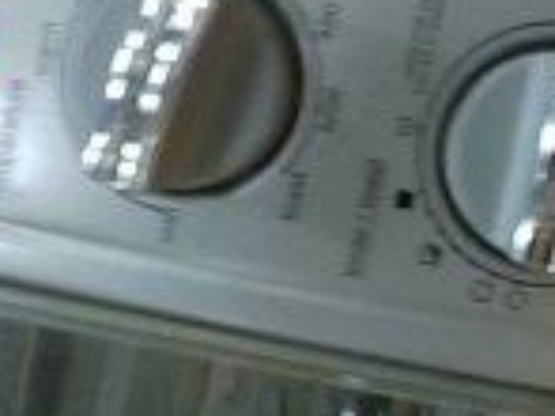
I want to know how far pixel (x=164, y=107) is from the camera. Roughly is fine.
Answer:
Roughly 172 mm
Give an estimate of the distance between pixel (x=269, y=221) and pixel (x=334, y=66). Roughly is fine.
Answer:
Roughly 28 mm
Give an estimate of the distance between pixel (x=507, y=104) and pixel (x=164, y=107). Roughly is fine.
Answer:
Roughly 54 mm
Find out if pixel (x=345, y=138) is farther than 240 mm from the camera
Answer:
No
Estimate how far from the lens pixel (x=507, y=104) is. Roughly is fine.
Answer:
Roughly 181 mm
